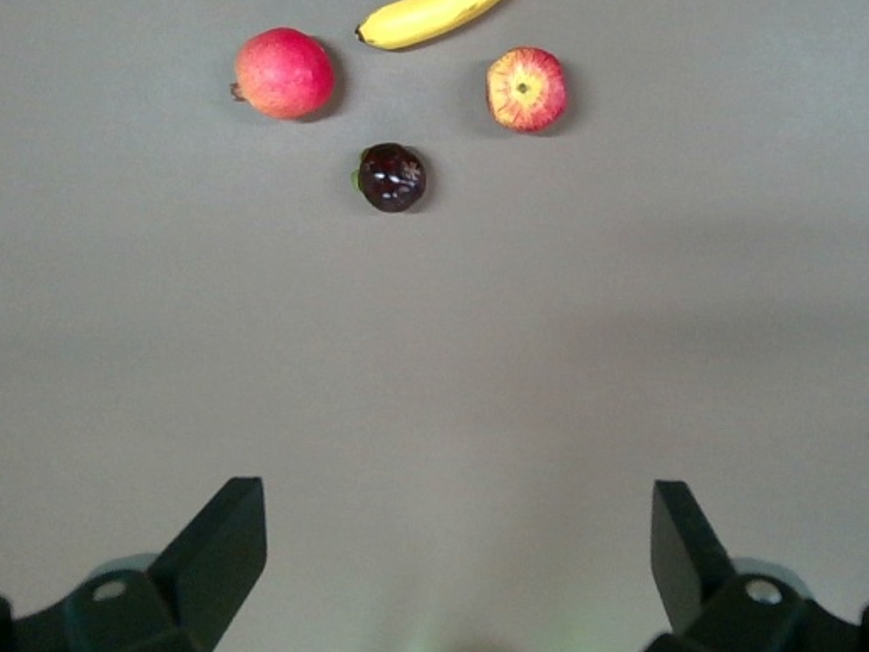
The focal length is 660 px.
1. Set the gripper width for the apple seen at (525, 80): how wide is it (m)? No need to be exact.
around 0.06 m
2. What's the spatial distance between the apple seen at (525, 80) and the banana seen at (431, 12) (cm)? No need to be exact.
around 10 cm
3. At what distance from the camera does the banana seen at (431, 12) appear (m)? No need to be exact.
around 0.55 m
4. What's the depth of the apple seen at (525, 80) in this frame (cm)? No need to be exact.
around 53 cm
